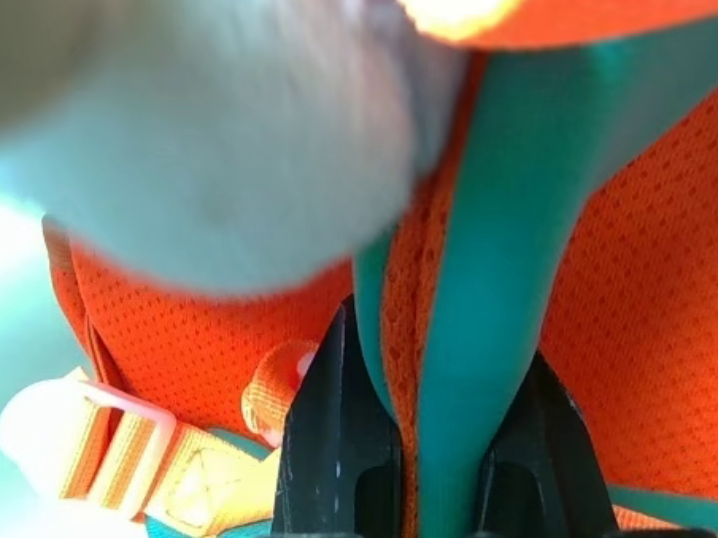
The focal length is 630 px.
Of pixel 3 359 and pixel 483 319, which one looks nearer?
pixel 483 319

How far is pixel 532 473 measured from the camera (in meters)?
0.08

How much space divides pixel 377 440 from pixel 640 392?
0.06 metres

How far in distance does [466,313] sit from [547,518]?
2.6 cm

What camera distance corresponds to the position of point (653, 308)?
0.11 m

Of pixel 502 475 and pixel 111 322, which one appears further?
pixel 111 322

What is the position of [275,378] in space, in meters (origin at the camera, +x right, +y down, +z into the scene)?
(-0.018, 0.024, 0.136)

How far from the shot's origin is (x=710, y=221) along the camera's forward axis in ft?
0.35

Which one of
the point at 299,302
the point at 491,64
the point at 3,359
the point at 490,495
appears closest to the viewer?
the point at 491,64

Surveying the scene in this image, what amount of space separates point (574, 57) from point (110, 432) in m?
0.14

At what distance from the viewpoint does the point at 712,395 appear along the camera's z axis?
0.12 metres

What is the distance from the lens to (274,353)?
0.455 feet

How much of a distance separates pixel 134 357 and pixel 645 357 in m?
0.12

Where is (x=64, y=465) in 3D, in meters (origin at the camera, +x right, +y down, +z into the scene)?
(-0.067, 0.045, 0.142)

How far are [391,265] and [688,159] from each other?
60 mm

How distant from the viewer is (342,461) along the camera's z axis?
0.256 feet

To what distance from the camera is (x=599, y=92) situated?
59 mm

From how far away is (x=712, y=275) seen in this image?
10.9cm

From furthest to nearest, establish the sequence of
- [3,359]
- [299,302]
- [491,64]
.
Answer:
[3,359] > [299,302] > [491,64]

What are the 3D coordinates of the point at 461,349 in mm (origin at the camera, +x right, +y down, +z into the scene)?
(13, 10, 76)

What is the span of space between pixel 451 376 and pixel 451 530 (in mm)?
26

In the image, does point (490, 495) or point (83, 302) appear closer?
point (490, 495)

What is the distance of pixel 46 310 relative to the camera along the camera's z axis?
27.8cm
